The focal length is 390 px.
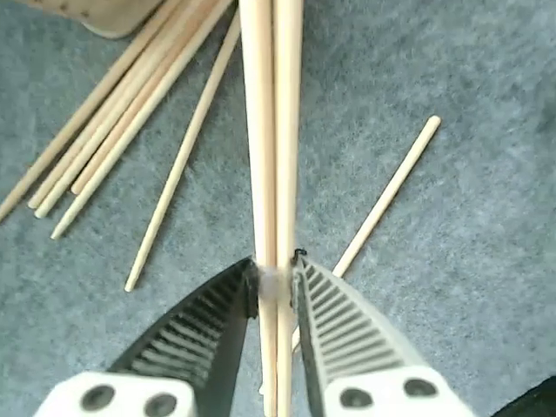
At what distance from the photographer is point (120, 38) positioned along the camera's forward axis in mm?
207

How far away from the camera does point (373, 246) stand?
224mm

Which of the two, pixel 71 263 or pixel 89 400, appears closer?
pixel 89 400

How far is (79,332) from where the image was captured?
10.19 inches

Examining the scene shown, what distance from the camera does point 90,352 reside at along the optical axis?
10.29 inches

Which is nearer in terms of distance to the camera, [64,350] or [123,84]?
[123,84]

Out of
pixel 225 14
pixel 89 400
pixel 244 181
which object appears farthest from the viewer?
pixel 244 181

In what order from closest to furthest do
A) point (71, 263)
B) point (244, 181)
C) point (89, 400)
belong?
point (89, 400) → point (244, 181) → point (71, 263)

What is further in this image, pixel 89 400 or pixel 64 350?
pixel 64 350

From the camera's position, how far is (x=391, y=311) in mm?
233

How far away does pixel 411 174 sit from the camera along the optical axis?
0.692 feet

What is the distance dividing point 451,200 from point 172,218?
15.7cm

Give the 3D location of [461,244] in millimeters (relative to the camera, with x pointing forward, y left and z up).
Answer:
(219, -102, -20)

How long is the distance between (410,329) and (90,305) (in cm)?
20.0

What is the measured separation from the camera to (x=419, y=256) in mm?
223

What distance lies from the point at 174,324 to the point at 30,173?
18.4 cm

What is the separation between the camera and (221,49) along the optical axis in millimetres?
201

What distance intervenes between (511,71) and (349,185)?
9.5 centimetres

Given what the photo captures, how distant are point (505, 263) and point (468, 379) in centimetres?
7.7

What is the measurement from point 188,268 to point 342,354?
167mm

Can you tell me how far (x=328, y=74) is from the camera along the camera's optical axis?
201mm

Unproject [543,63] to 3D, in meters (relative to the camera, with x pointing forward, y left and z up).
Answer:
(0.190, -0.128, 0.070)

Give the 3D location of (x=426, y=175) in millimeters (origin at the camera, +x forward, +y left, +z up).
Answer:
(210, -79, 18)
